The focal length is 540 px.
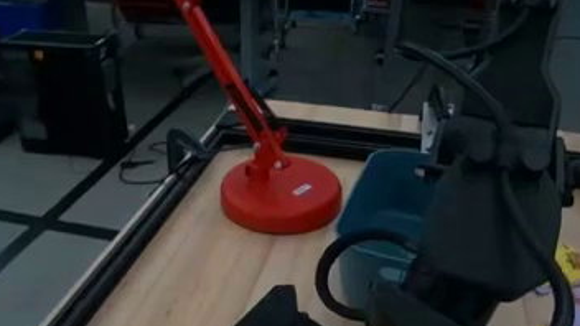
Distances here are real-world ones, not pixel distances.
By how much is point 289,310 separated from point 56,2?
3337 millimetres

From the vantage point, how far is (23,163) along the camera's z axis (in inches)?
95.00

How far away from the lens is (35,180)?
7.533 ft

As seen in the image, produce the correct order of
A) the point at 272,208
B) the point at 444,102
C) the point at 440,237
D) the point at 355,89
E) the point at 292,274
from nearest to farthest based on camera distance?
the point at 440,237
the point at 292,274
the point at 272,208
the point at 444,102
the point at 355,89

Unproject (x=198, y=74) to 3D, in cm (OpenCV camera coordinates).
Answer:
(-58.4, -55.4, 346.1)

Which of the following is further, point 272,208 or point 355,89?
point 355,89

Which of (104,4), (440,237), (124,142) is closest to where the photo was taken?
(440,237)

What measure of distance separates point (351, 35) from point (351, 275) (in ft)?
12.932

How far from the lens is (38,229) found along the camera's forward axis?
1.973m

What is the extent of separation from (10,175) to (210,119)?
1030 millimetres

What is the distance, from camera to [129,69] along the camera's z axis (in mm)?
3538

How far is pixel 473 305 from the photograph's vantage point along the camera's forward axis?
29.6cm

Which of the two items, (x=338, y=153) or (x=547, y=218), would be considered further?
(x=338, y=153)

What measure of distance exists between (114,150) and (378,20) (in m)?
2.388

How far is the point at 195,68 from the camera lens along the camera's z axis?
138.88 inches

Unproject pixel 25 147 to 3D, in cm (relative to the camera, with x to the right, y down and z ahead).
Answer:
(-127.5, -7.3, 254.7)

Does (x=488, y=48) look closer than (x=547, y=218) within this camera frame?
No

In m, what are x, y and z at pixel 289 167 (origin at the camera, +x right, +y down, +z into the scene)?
(-0.001, 0.006, 0.669)

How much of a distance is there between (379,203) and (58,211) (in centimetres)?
179.7

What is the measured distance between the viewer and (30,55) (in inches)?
90.47

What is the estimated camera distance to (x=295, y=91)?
10.400 feet

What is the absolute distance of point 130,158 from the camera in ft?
8.164

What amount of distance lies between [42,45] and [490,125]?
2319 mm
